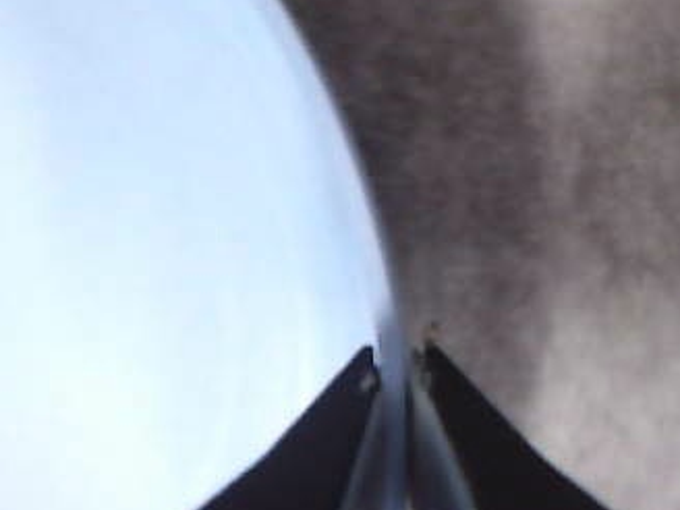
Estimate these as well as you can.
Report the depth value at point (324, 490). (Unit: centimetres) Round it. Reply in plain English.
The depth of point (324, 490) is 9 centimetres.
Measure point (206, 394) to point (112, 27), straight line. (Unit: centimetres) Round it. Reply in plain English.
The real-world distance between point (206, 394) and point (112, 27) is approximately 6 centimetres.
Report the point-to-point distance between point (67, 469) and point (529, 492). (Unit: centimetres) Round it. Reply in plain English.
The actual distance between point (67, 469) and point (529, 492) is close to 12 centimetres.
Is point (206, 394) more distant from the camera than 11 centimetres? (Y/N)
Y
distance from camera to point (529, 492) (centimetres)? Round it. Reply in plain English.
The z-distance from the camera to point (529, 492) is 9 centimetres.
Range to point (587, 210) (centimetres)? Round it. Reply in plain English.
The estimated depth of point (587, 210) from the camera is 14 centimetres.
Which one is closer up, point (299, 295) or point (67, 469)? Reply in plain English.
Of point (299, 295) and point (67, 469), the lower depth value goes to point (299, 295).
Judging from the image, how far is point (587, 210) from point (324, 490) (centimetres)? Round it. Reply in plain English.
distance from point (587, 210) to point (324, 490) is roughly 7 centimetres
